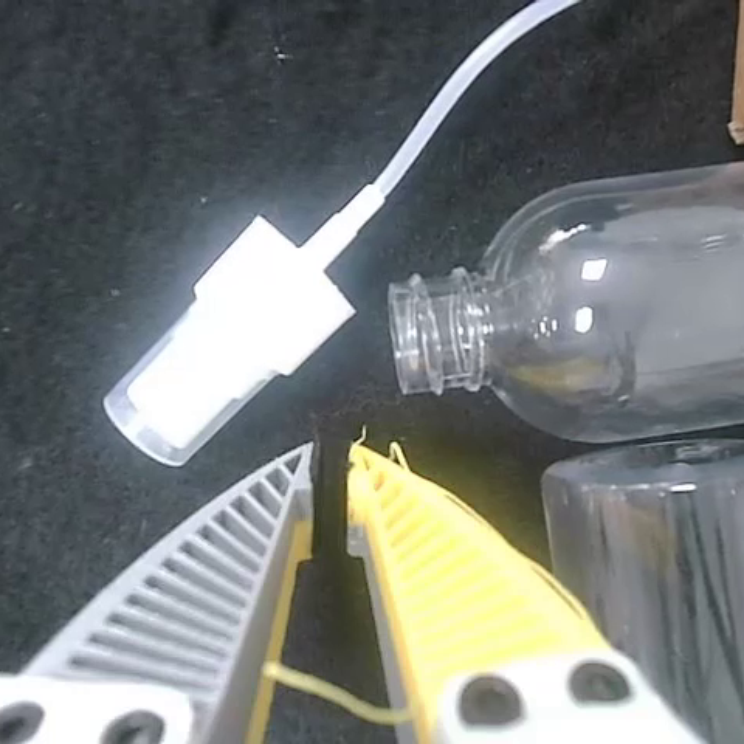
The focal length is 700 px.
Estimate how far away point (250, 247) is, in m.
0.12
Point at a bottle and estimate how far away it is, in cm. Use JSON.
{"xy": [699, 298], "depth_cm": 10.4}
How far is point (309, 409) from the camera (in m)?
0.14
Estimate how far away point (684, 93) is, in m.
0.15
